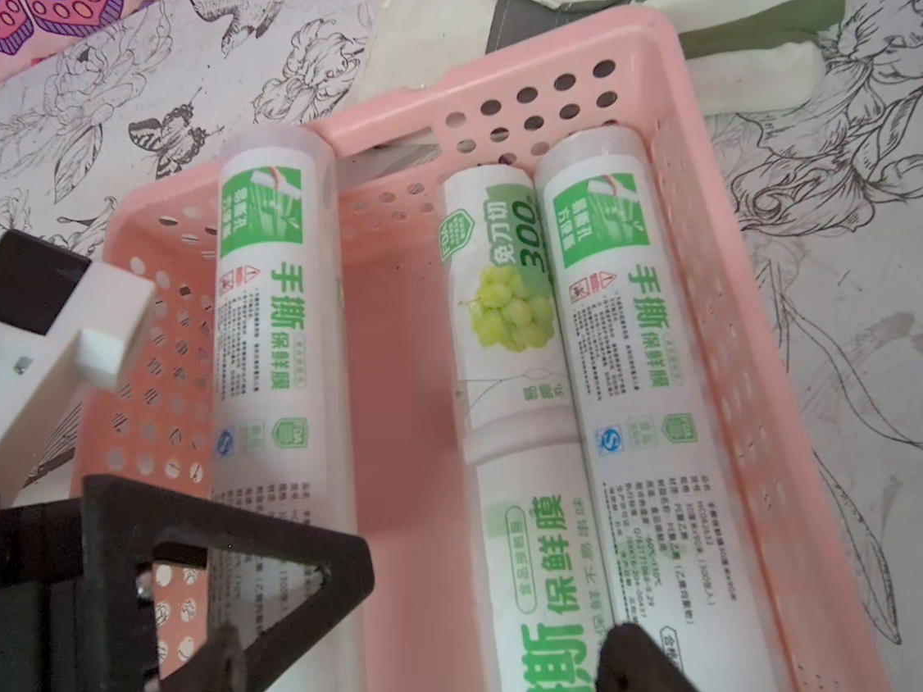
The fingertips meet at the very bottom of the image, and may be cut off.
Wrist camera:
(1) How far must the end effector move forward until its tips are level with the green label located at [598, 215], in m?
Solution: 0.149m.
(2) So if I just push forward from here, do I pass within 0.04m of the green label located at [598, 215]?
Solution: Nope.
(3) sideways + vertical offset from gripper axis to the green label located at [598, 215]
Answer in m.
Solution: Right 0.066m, up 0.034m.
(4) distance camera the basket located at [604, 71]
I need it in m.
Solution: 0.214m.
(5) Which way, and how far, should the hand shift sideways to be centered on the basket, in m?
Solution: Right 0.068m.
